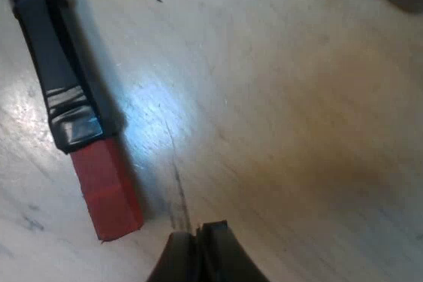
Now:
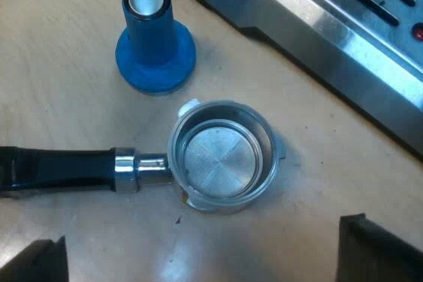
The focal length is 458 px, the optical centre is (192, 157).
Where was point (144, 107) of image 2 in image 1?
out of view
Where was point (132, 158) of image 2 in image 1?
out of view
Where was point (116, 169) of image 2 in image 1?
out of view
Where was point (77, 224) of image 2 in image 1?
out of view
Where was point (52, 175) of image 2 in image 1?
out of view
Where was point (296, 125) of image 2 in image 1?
out of view
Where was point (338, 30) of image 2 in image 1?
out of view
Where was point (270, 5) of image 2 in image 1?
out of view
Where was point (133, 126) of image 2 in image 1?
out of view
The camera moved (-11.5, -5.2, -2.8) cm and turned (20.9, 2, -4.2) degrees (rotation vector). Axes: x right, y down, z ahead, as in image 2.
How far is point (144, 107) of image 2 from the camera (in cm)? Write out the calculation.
Match in image 1: out of view, so can't triangulate
Depth by eye ~ 29.3 cm
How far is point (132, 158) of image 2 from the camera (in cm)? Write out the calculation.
Match in image 1: out of view, so can't triangulate
Depth by eye ~ 26.1 cm
